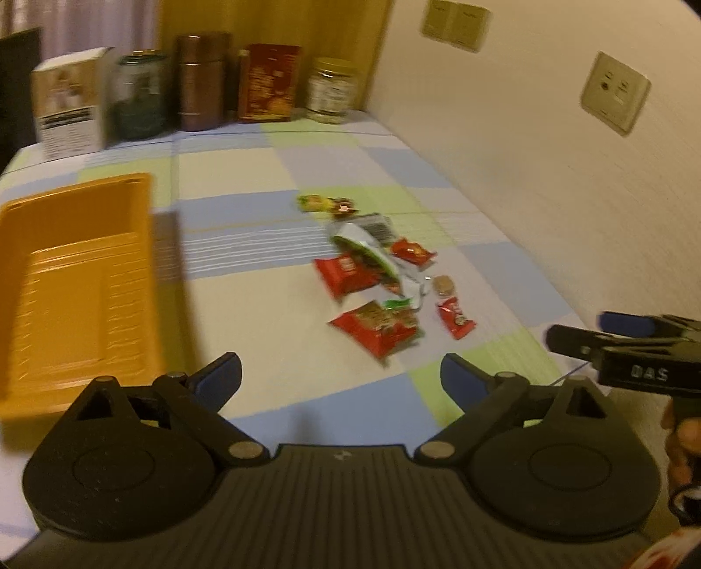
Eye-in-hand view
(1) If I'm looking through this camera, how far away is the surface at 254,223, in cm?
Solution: It's roughly 37.8 cm from the lens.
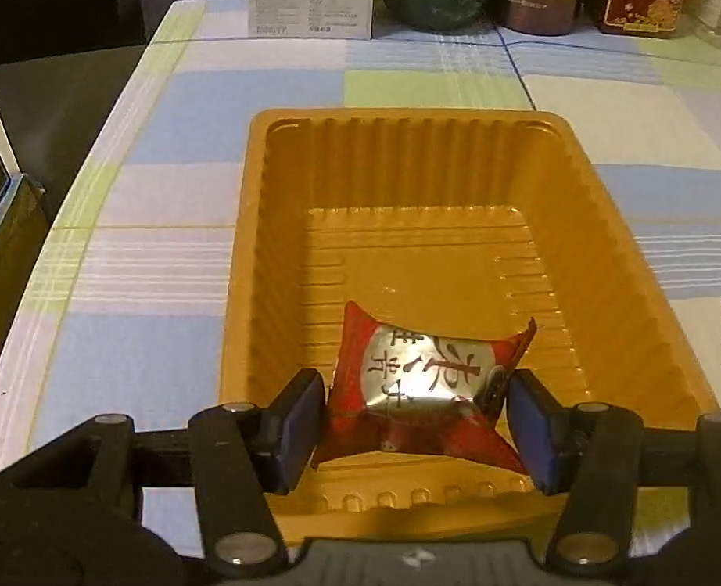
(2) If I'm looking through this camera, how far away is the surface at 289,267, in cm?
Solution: It's roughly 33.8 cm from the lens.
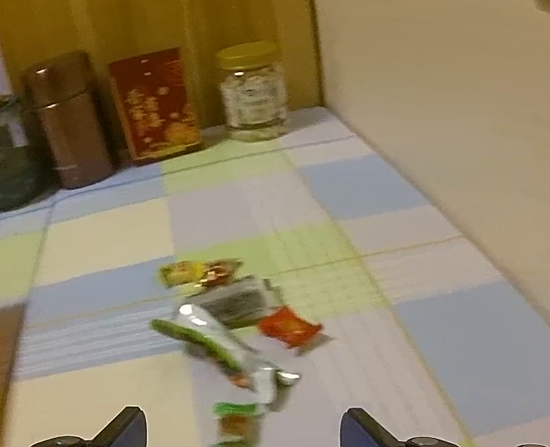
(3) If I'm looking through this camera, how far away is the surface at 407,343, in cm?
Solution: It's roughly 37.9 cm from the lens.
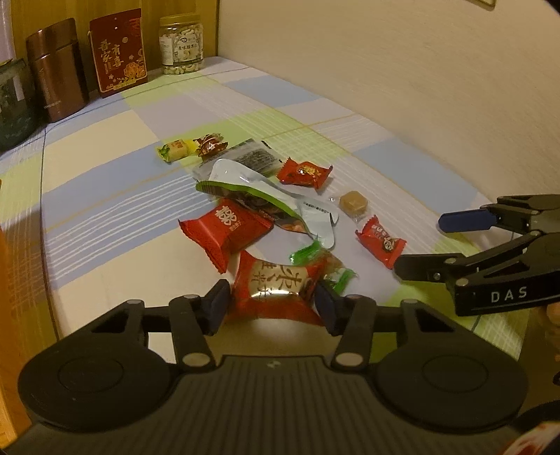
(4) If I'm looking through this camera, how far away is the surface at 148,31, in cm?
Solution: It's roughly 43.1 cm from the lens.
